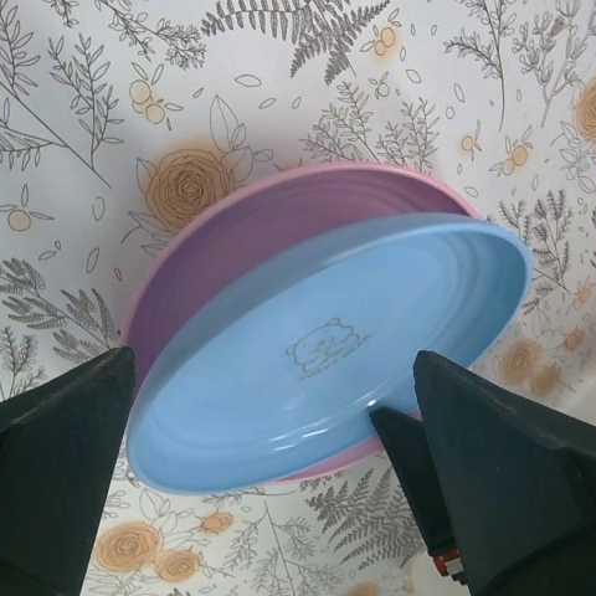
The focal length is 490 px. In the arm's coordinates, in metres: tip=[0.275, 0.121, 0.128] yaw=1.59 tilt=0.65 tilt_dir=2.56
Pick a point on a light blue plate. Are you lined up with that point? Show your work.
Light blue plate: pixel (265, 388)
Spot straight below the gripper: (190, 266)
Gap right in the image ≈ 0.025 m
Gap up in the image ≈ -0.054 m
Image right, in the arm's axes = (cos(yaw), sin(yaw)) = (cos(1.59), sin(1.59)) = (-0.019, 1.000)
Image up, in the arm's axes = (-sin(yaw), cos(yaw)) = (-1.000, -0.019)
Move = gap right × image right + gap up × image up = 0.025 × (-0.019, 1.000) + (-0.054) × (-1.000, -0.019) = (0.054, 0.026) m
New position = tip + move = (0.275, 0.121) + (0.054, 0.026) = (0.329, 0.147) m
Distance to move = √(0.054² + 0.026²) = 0.060 m
Lined up (within 0.02 m)? 0.060 ≥ 0.02, so no
